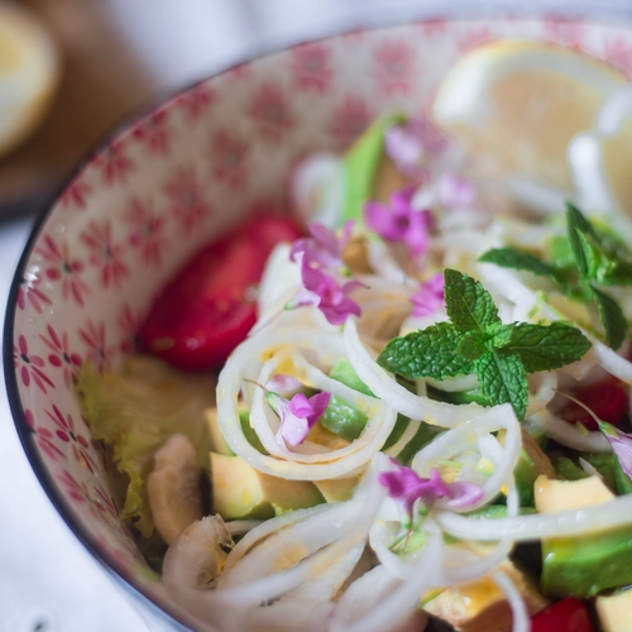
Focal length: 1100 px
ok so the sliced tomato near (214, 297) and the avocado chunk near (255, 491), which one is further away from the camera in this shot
sliced tomato
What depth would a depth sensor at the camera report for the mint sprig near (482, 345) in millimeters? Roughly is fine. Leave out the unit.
249
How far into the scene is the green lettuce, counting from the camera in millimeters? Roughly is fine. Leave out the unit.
276
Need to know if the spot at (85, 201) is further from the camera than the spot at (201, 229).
nope
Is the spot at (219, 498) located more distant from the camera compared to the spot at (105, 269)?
nope
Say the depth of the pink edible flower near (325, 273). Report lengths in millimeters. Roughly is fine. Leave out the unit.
277
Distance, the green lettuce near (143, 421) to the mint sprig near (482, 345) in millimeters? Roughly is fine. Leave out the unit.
88
